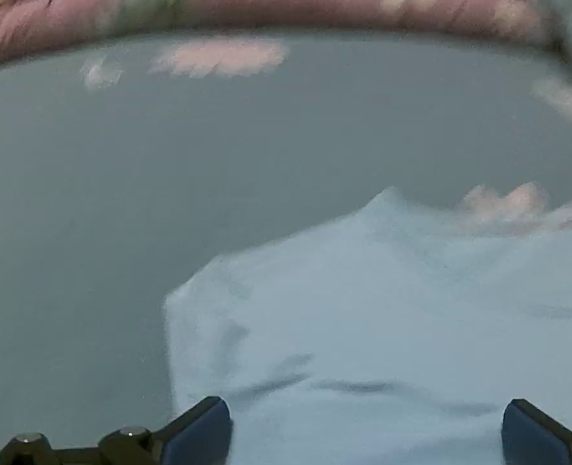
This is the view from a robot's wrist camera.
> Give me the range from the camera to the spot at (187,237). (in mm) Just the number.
239
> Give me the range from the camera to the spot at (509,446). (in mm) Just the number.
125
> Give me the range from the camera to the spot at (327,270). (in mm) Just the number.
218
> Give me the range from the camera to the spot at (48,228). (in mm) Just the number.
247
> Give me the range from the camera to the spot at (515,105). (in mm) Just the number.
431
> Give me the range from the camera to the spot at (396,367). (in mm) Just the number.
172
